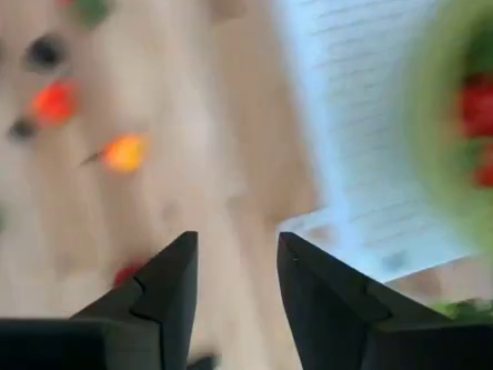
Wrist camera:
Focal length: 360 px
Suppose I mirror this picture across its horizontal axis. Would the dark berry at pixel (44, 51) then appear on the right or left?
left
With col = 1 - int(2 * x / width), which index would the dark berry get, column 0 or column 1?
column 1
